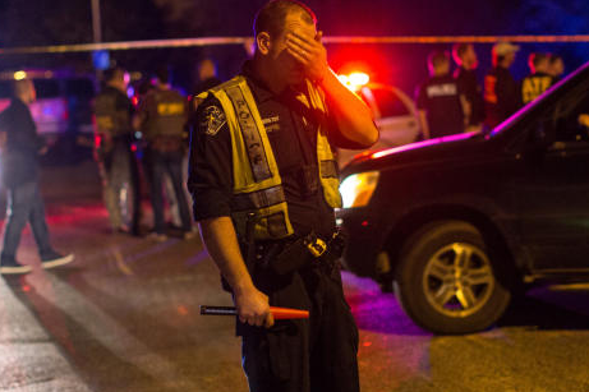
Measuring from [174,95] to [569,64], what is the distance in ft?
55.0

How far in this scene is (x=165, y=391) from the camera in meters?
6.59

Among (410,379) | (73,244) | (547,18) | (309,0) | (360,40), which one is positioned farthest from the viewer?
(309,0)

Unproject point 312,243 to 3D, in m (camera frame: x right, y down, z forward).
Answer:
(0.06, 0.16, 4.17)

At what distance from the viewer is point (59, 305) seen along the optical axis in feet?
30.4

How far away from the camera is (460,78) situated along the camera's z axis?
14.1 metres

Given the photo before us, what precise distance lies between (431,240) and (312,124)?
3.48 m

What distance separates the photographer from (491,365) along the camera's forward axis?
6.87 m

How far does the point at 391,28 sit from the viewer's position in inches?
1310

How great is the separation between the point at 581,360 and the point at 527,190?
115 centimetres

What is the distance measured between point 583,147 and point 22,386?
12.0 feet

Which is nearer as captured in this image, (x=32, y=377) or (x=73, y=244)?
(x=32, y=377)

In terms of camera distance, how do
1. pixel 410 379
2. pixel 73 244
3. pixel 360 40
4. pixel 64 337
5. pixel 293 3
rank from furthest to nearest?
pixel 360 40
pixel 73 244
pixel 64 337
pixel 410 379
pixel 293 3

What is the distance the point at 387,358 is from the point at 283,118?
3.24 meters

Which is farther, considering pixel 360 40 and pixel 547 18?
pixel 547 18

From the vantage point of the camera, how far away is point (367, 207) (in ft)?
25.5

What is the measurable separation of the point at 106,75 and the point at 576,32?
676 inches

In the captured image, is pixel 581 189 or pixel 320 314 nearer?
pixel 320 314

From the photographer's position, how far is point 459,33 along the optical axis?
32.4 metres

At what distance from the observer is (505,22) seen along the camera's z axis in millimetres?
31013

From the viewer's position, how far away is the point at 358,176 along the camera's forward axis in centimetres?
794

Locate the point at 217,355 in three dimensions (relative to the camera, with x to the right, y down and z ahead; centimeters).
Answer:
(-47, 98, 740)

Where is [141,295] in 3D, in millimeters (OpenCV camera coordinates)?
(-1227, 797, 9612)
